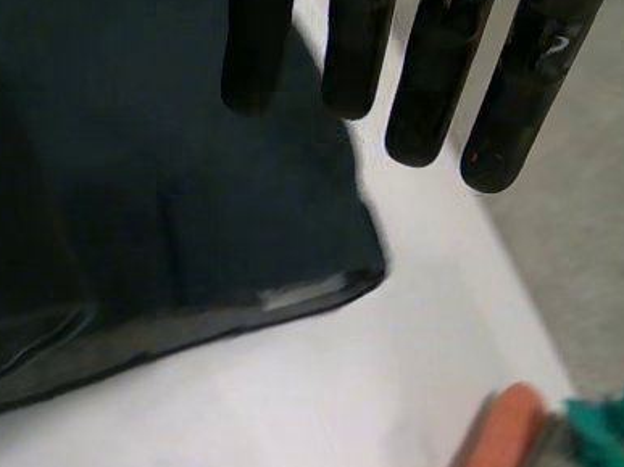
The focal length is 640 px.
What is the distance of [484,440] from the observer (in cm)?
42.6

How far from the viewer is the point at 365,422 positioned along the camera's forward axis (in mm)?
362

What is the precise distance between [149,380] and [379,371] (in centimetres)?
17.9

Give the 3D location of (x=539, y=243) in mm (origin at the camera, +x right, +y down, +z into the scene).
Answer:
(260, 13, 756)

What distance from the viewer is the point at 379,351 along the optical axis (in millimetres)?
406

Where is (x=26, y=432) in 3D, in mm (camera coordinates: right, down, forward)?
(-98, 69, 208)

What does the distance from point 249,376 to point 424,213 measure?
298 mm

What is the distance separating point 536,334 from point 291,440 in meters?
0.43

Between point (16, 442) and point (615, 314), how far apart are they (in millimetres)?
682

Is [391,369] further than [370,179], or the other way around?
[370,179]

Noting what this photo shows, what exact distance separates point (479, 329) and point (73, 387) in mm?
397

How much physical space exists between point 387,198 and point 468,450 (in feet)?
0.65

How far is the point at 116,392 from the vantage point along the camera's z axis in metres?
0.24

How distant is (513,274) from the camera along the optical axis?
688 mm

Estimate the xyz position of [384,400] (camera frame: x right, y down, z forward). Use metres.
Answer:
(0.044, 0.102, 0.388)

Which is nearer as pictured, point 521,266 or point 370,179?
point 370,179

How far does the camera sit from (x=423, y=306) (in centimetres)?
48.0

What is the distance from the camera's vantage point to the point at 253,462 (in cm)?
28.3

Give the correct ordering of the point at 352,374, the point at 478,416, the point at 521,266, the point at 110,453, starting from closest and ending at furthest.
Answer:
the point at 110,453 → the point at 352,374 → the point at 478,416 → the point at 521,266

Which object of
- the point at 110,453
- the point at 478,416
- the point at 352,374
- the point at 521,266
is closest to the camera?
the point at 110,453

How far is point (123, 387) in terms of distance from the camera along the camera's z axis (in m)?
0.25

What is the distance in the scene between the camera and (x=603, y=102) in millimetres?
701
